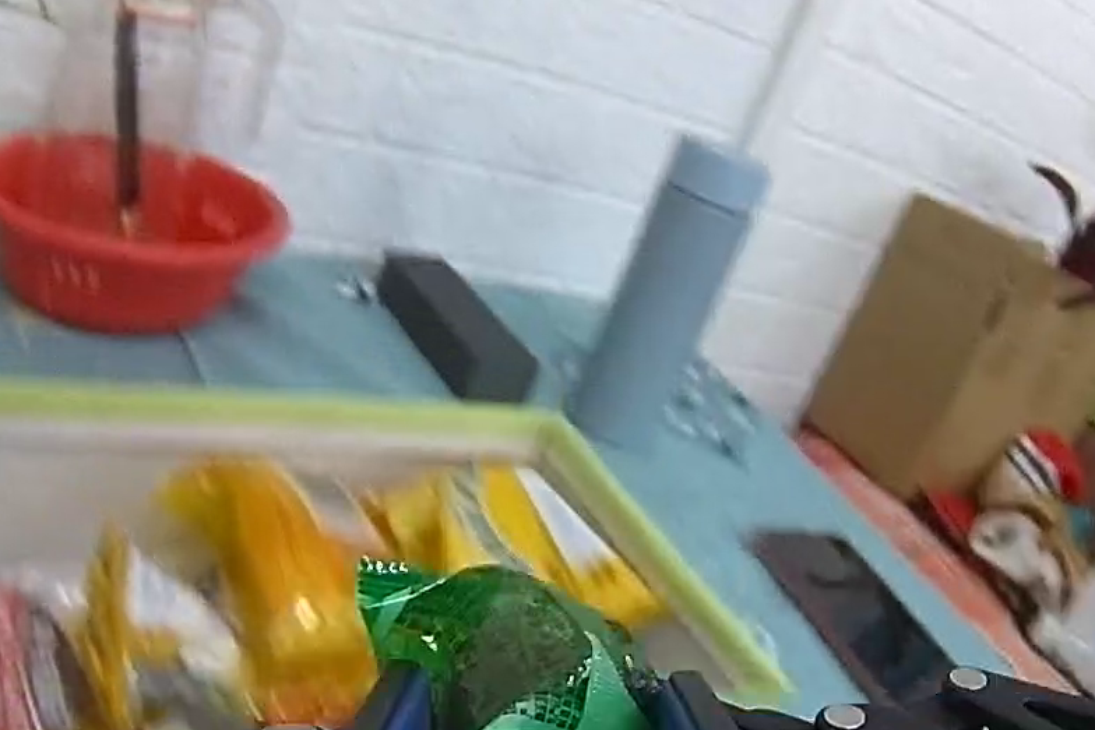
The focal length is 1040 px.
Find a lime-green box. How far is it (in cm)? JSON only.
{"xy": [200, 401], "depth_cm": 34.4}
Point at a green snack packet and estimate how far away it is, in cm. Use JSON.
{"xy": [521, 680], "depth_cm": 13.9}
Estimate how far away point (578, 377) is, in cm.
64.9
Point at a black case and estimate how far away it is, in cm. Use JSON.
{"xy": [458, 324], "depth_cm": 63.4}
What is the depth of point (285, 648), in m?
0.289
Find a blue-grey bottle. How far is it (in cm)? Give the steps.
Location: (675, 289)
Edge pixels: (620, 274), (711, 316)
Size in pixels = sqrt((711 - 620)^2 + (316 - 274)^2) = 100 px
True size ≈ 5.9 cm
Depth = focal length * true size / size in pixels = 1040 * 5.9 / 100 = 61.4 cm
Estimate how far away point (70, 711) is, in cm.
26.3
